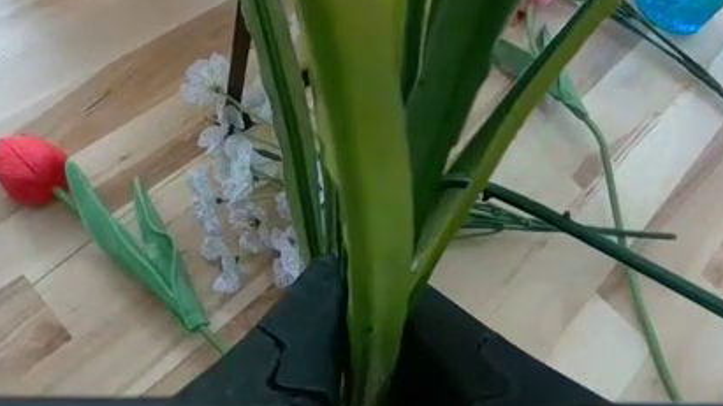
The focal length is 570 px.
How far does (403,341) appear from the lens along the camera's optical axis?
3.31 inches

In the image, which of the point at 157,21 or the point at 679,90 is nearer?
the point at 157,21

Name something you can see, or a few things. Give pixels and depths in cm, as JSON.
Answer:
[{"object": "red tulip", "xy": [23, 167], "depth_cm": 28.1}]

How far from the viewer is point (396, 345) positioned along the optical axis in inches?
3.47

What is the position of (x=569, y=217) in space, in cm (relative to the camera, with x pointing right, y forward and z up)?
(13.5, 38.6, -0.9)

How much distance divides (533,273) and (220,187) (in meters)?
0.198

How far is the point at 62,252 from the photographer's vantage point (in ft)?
0.956

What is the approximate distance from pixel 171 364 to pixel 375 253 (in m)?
0.241

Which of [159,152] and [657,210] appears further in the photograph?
[657,210]

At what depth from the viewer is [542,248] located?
37.2 centimetres

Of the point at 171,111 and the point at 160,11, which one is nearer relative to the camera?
the point at 171,111

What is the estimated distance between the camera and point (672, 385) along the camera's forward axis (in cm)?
35.0

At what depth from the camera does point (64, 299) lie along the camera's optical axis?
0.281 m

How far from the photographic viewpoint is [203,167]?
0.334m

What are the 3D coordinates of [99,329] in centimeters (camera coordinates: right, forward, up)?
(-13.4, 28.0, -6.5)

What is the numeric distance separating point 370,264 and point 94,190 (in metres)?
0.282

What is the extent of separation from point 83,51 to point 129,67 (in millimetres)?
31

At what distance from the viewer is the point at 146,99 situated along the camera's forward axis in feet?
1.136
